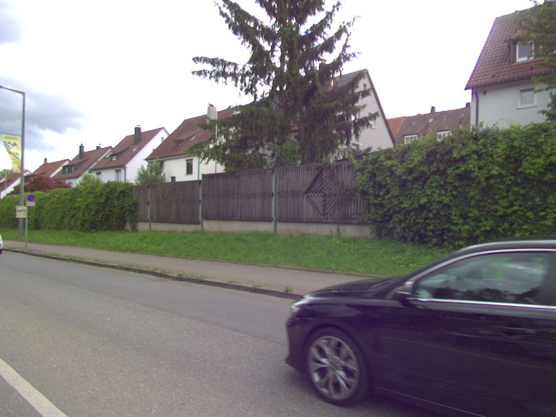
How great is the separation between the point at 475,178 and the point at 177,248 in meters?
11.8

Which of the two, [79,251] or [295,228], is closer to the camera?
[295,228]

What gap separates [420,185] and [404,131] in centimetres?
4812

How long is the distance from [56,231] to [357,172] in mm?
26411

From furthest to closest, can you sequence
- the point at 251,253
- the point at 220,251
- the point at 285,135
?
the point at 285,135 > the point at 220,251 > the point at 251,253

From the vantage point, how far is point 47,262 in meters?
18.6

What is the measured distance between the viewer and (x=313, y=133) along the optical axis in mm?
20184

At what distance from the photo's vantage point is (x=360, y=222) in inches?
498

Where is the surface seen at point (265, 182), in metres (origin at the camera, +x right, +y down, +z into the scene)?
(-0.47, -0.98, 16.29)

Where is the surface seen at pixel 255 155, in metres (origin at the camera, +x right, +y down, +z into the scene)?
(-1.00, -2.29, 18.35)

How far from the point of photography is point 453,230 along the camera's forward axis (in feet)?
33.0

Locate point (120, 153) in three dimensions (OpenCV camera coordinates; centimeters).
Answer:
(-1994, -677, 5341)

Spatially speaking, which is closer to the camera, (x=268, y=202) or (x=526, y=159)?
(x=526, y=159)

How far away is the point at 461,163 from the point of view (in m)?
9.94

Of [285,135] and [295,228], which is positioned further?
[285,135]

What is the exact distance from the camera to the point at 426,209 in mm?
10919

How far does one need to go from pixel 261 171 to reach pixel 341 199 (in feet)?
14.1

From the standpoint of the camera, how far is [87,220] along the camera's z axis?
2725 cm

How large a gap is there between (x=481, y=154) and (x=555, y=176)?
1.71 m

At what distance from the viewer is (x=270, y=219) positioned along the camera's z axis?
16.1 meters

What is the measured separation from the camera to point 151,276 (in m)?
12.3

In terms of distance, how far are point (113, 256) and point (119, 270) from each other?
5620mm

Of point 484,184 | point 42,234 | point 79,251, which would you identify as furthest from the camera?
point 42,234
